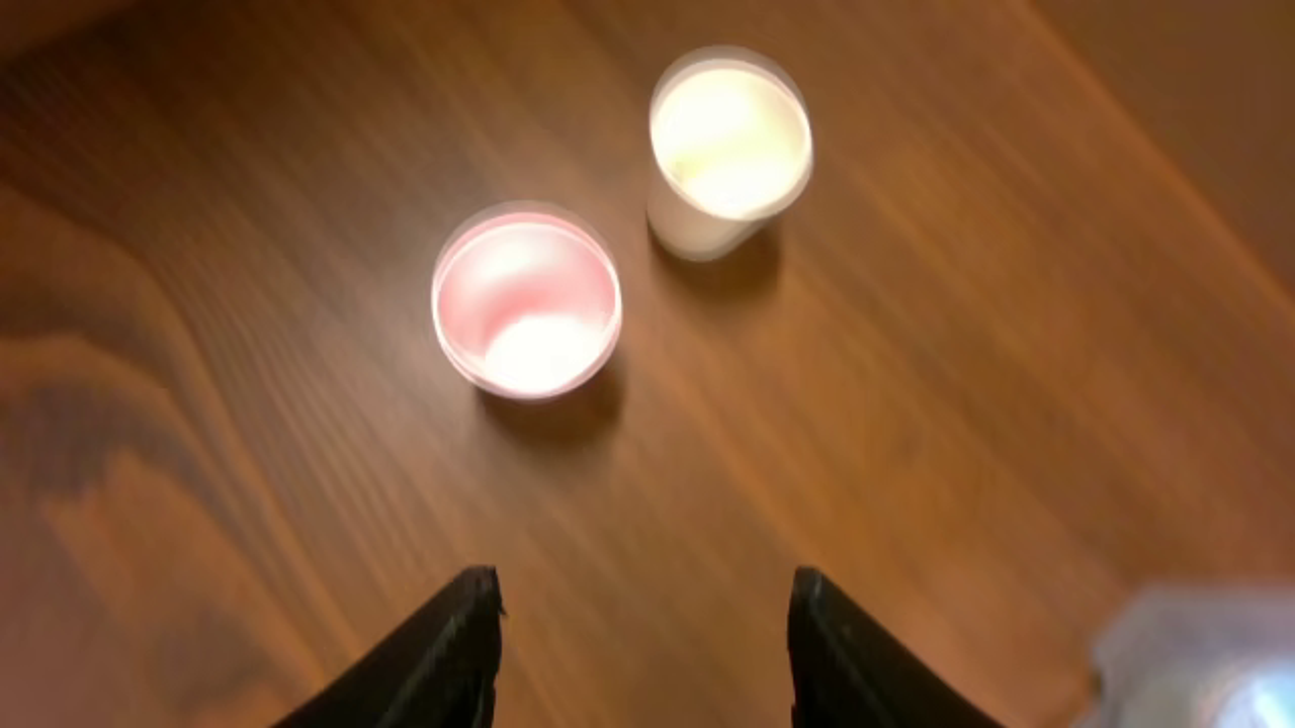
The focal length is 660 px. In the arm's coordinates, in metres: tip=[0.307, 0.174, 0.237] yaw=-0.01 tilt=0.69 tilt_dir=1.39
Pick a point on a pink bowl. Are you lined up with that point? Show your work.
Pink bowl: pixel (523, 280)
Where the gripper would land if lowered straight down: (578, 536)
Gap right in the image ≈ -0.033 m
Gap up in the image ≈ 0.128 m
Image right, in the arm's axes = (cos(yaw), sin(yaw)) = (cos(-0.01), sin(-0.01)) = (1.000, -0.010)
Image up, in the arm's axes = (-sin(yaw), cos(yaw)) = (0.010, 1.000)
Move = gap right · image right + gap up · image up = -0.033 · (1.000, -0.010) + 0.128 · (0.010, 1.000) = (-0.032, 0.128) m
Target = tip + move = (0.307, 0.174) + (-0.032, 0.128) = (0.275, 0.302) m
Length of the move = √((-0.032)² + 0.128²) = 0.132 m
Lined up (within 0.02 m)? 0.132 ≥ 0.02, so no
